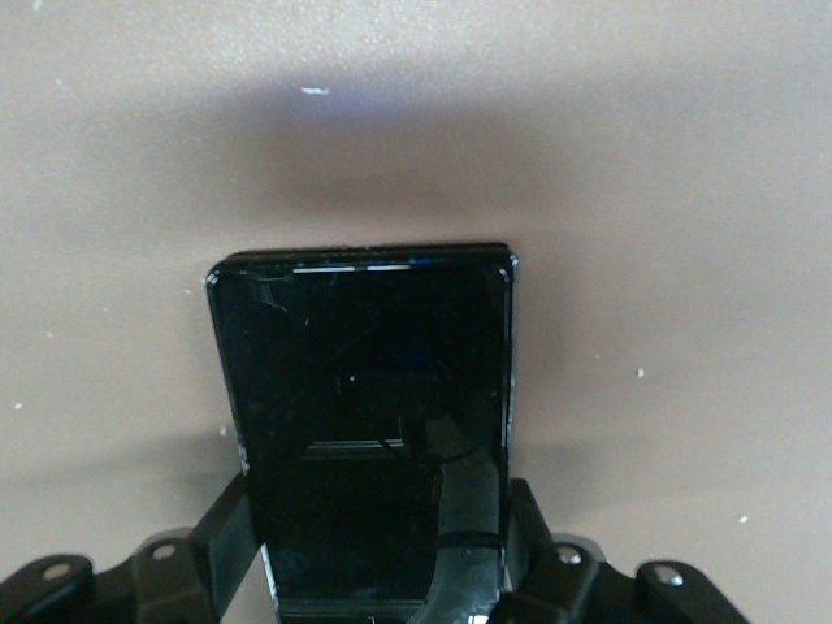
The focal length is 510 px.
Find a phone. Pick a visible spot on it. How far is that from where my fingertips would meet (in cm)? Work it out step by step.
Where the fingertips would meet: pixel (386, 497), depth ≈ 16.4 cm
Phone: pixel (368, 364), depth ≈ 12.1 cm
Ahead = object depth − fingertip depth = 12.1 − 16.4 = -4.3 cm
Right of the fingertips ≈ -0.1 cm
Down from the fingertips ≈ -4.8 cm
Straight-line distance = √(ahead² + right² + down²) = √((-4.3)² + (-0.1)² + (-4.8)²) = 6.4 cm
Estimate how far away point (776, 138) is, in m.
0.114
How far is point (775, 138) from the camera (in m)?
0.114
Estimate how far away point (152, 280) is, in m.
0.123
